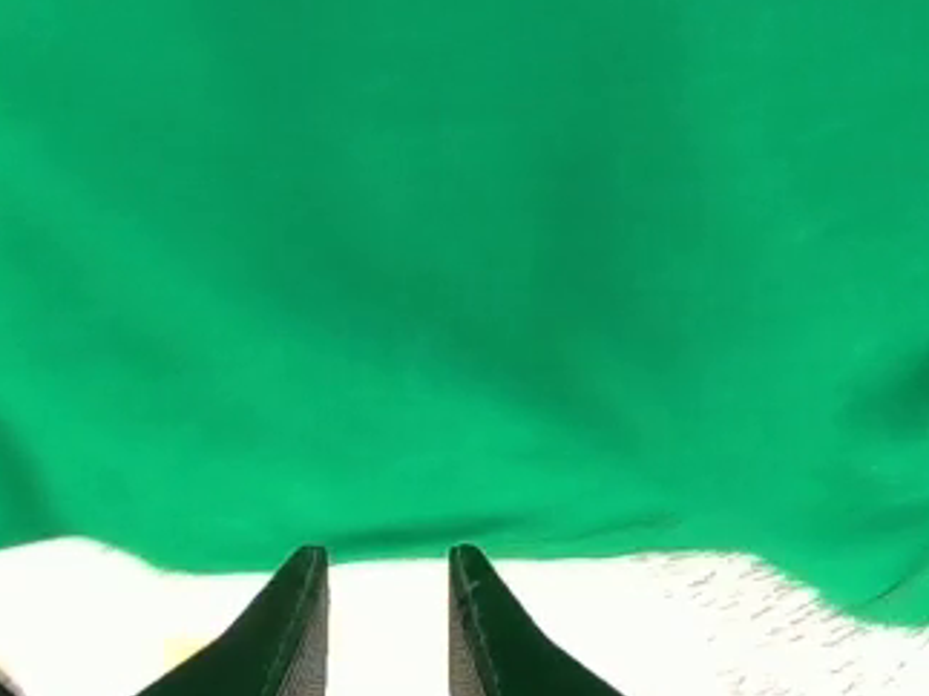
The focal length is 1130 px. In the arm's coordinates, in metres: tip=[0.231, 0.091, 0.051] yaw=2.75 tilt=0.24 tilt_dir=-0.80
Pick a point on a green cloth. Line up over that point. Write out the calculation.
Green cloth: pixel (211, 148)
Where the gripper would land: (443, 369)
Offset right in the picture: about -0.034 m
Offset up in the picture: about 0.035 m
Picture right, in the arm's axes = (cos(yaw), sin(yaw)) = (cos(2.75), sin(2.75)) = (-0.924, 0.382)
Picture up, in the arm's axes = (-sin(yaw), cos(yaw)) = (-0.382, -0.924)
Move = offset right * picture right + offset up * picture up = -0.034 * (-0.924, 0.382) + 0.035 * (-0.382, -0.924) = (0.018, -0.045) m
Target = tip + move = (0.231, 0.091) + (0.018, -0.045) = (0.249, 0.046) m
Distance to move = sqrt(0.018^2 + (-0.045)^2) = 0.048 m
Already lined up (within 0.02 m)? 0.048 >= 0.02, so no
